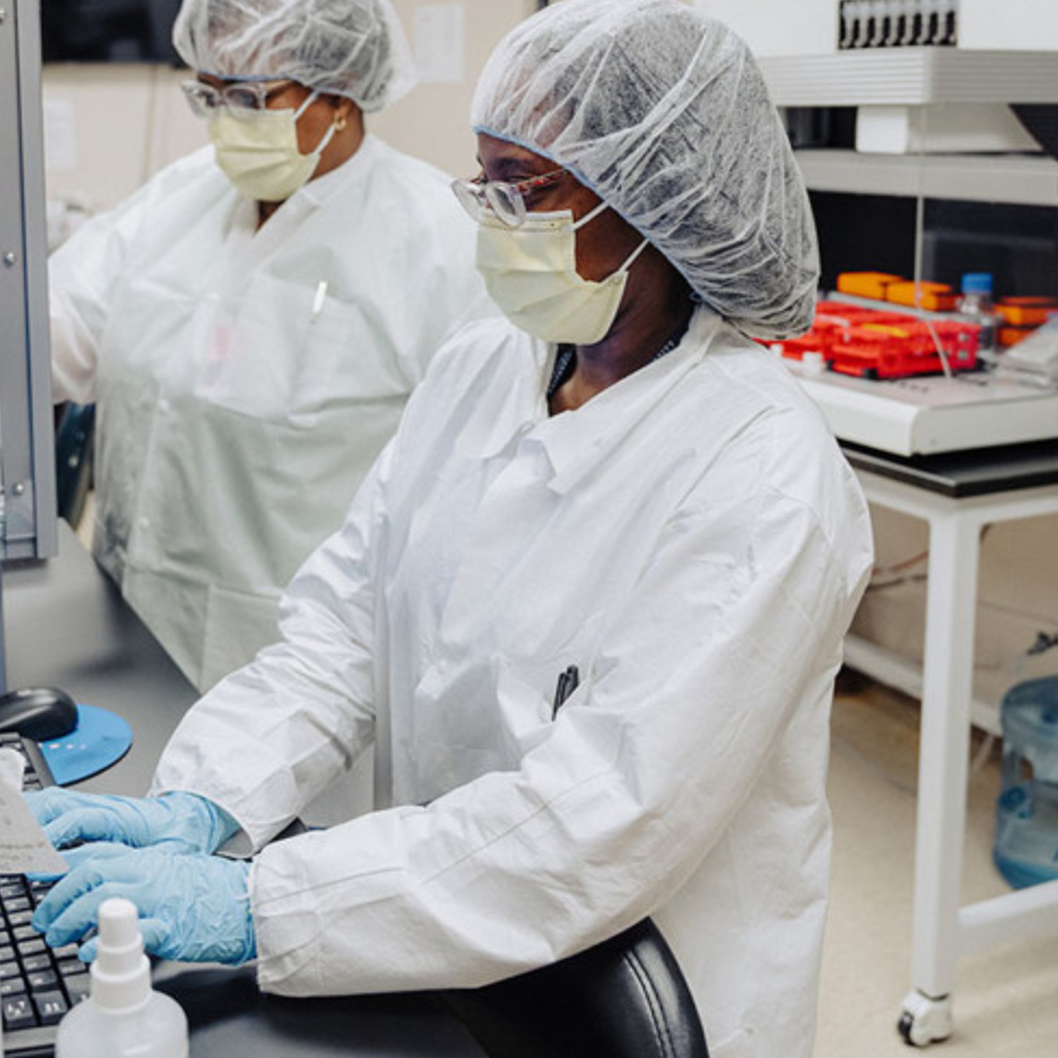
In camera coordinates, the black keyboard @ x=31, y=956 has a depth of 1.335 m.
